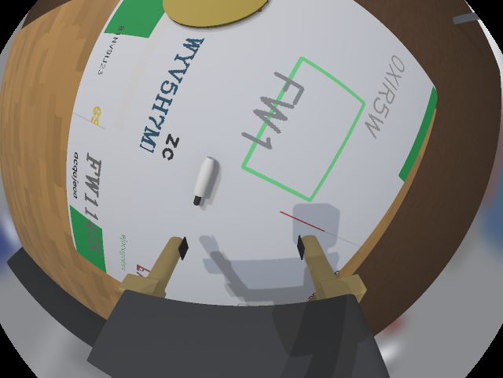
is the point at (193, 253) more right than the gripper fingers
Options: Yes | No
-> No
is the plug at (203, 179) more right than the gripper fingers
Options: Yes | No
-> No
is the point at (339, 134) more right than the gripper fingers
Options: No | Yes
-> Yes
is the point at (376, 37) more right than the gripper fingers
Options: Yes | No
-> Yes
Tell me how much farther the gripper must advance to line up with the plug at (203, 179).
Options: 4.0 centimetres | 2.7 centimetres | 5.9 centimetres
-> 2.7 centimetres
Is the point at (339, 134) still farther away than 2 centimetres along the line the tool tip is pointing?
Options: No | Yes
-> Yes
